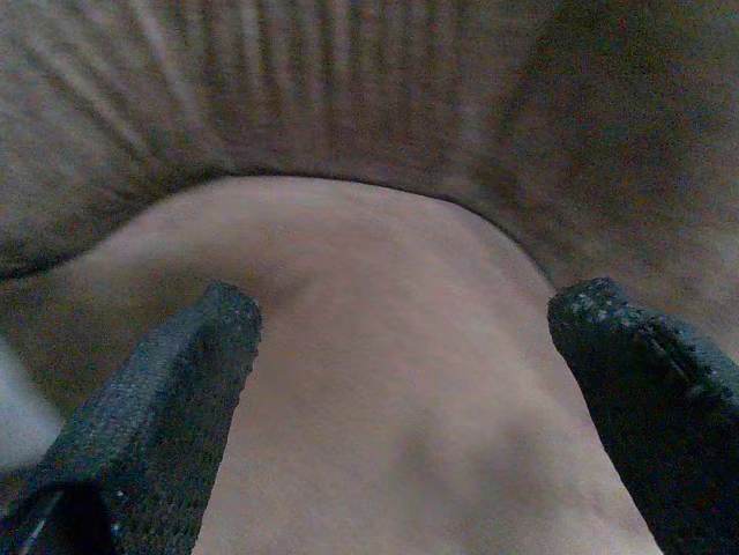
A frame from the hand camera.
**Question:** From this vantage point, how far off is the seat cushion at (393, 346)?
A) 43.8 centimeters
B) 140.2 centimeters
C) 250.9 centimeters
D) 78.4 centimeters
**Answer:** A) 43.8 centimeters

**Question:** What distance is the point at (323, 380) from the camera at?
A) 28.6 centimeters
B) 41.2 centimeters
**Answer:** B) 41.2 centimeters

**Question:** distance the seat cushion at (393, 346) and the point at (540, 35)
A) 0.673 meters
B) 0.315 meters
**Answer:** B) 0.315 meters

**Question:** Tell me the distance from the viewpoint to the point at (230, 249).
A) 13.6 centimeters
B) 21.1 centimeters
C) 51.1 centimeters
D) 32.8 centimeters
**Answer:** C) 51.1 centimeters

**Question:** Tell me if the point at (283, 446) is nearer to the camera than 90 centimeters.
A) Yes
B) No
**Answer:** A) Yes

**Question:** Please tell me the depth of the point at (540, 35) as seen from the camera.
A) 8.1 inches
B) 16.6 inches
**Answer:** B) 16.6 inches

